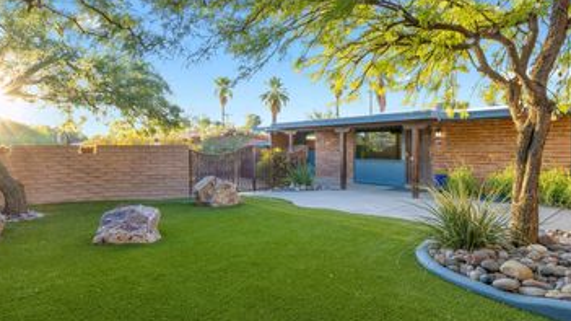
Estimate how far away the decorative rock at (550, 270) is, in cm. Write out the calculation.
Edges: (538, 269), (566, 271)
Actual size ≈ 29.2 cm
Apparent size = √((566 − 538)² + (271 − 269)²) = 28 px
Focal length ≈ 320 px
Depth = focal length × actual size / apparent size = 320 × 29.2 / 28 = 333.7 cm
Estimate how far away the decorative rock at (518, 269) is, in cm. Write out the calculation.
Edges: (501, 264), (533, 276)
Actual size ≈ 34.6 cm
Apparent size = √((533 − 501)² + (276 − 264)²) = 34 px
Depth = focal length × actual size / apparent size = 320 × 34.6 / 34 = 325.6 cm
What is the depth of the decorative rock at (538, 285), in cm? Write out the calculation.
Edges: (521, 283), (552, 286)
Actual size ≈ 29.6 cm
Apparent size = √((552 − 521)² + (286 − 283)²) = 31 px
Depth = focal length × actual size / apparent size = 320 × 29.6 / 31 = 305.5 cm
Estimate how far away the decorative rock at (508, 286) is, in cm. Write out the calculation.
Edges: (492, 282), (520, 286)
Actual size ≈ 25.9 cm
Apparent size = √((520 − 492)² + (286 − 282)²) = 28 px
Depth = focal length × actual size / apparent size = 320 × 25.9 / 28 = 296.0 cm
